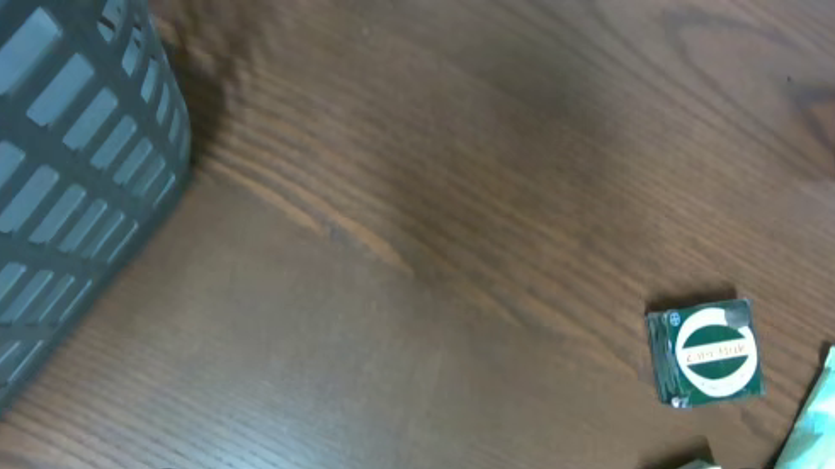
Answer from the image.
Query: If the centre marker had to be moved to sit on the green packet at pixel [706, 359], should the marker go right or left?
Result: right
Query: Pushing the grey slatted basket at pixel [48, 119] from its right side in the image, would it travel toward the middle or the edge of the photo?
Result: the edge
